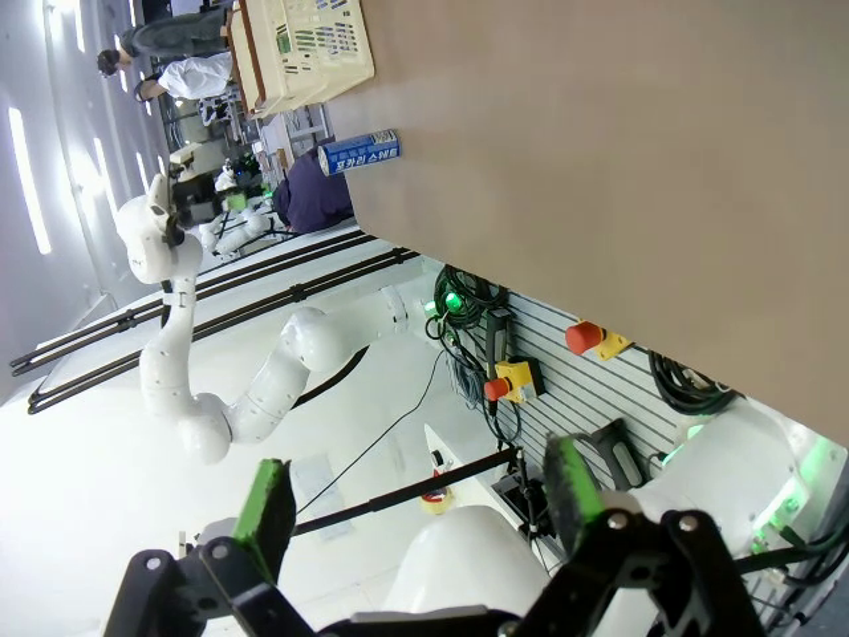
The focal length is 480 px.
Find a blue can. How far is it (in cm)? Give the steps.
Pixel: (358, 153)
Endpoints: (320, 162), (400, 140)
Span in pixels = sqrt((400 - 320)**2 + (162 - 140)**2) = 83 px
Real span ~ 14.0 cm
Distance from the camera = focal length * real span / span in pixels = 480 * 14.0 / 83 = 81.0 cm
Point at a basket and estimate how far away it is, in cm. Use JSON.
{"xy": [312, 40], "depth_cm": 68.8}
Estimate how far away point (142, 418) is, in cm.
156.7
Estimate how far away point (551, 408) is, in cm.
88.7
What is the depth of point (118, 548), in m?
1.468
